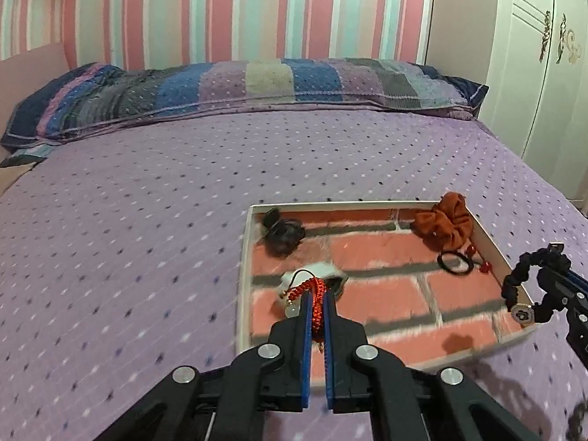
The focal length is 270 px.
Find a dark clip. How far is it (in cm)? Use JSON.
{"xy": [281, 231], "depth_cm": 32.4}
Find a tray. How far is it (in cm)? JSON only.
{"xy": [243, 269], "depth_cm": 27.8}
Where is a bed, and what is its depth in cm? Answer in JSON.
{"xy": [118, 238], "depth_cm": 33.5}
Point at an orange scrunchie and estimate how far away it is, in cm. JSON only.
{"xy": [442, 220], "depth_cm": 33.8}
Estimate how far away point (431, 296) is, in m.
0.30
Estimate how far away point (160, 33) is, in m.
1.02
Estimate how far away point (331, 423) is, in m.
0.19
